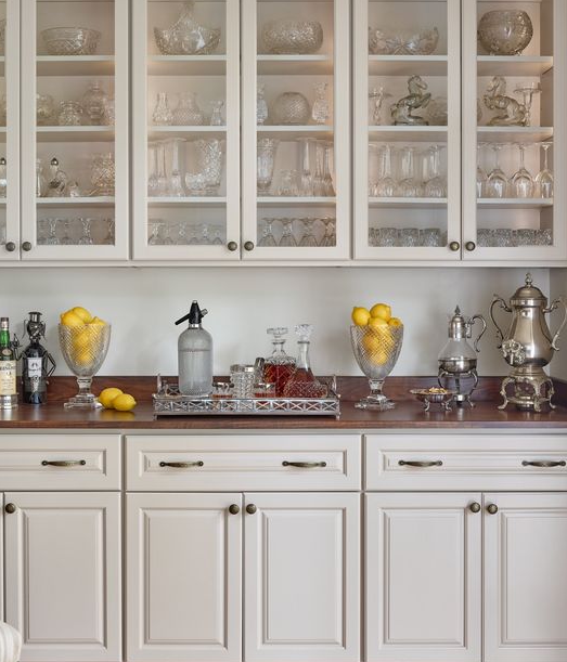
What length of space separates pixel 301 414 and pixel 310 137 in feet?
3.30

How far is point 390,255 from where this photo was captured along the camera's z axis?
2.97 metres

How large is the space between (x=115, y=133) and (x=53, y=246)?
46 centimetres

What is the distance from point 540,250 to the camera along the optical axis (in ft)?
9.83

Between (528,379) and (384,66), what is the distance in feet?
4.02

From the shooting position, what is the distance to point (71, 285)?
325 cm

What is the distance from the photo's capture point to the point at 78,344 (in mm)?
2962

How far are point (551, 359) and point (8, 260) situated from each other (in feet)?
6.51

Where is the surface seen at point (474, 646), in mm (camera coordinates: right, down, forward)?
(604, 999, 2738)

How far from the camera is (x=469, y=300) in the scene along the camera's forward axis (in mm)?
3297

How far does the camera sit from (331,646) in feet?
8.90

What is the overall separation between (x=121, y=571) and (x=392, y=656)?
0.90m

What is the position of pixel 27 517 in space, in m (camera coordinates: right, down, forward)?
(-0.82, 0.59, 2.68)

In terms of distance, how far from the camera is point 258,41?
298cm

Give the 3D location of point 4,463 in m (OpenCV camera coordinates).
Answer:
(-0.89, 0.42, 2.67)

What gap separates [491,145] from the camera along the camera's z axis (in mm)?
3070

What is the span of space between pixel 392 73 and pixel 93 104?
3.60 feet

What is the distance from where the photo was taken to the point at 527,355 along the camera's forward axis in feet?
9.81
